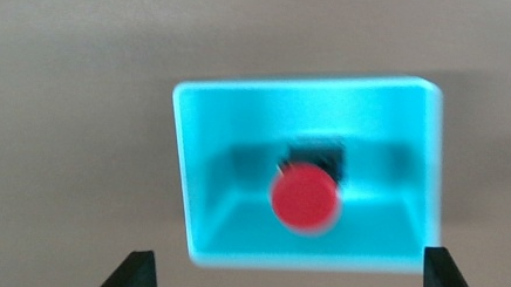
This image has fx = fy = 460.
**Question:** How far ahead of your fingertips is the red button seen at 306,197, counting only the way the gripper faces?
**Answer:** Along where the gripper points, the separation between its tips and the red button seen at 306,197 is 8.1 cm.

